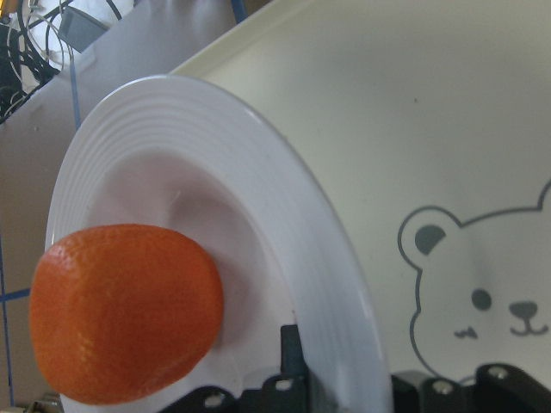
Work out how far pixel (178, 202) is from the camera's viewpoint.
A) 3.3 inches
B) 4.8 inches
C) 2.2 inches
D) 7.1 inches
D) 7.1 inches
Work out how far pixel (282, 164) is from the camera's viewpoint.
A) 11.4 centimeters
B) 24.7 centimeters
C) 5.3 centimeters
A) 11.4 centimeters
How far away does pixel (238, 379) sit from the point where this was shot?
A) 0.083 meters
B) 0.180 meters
B) 0.180 meters
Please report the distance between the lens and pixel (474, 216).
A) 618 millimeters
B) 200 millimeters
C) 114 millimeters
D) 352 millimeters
B) 200 millimeters
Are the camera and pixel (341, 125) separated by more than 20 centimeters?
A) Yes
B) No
A) Yes
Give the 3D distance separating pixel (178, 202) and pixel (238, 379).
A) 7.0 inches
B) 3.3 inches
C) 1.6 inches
B) 3.3 inches
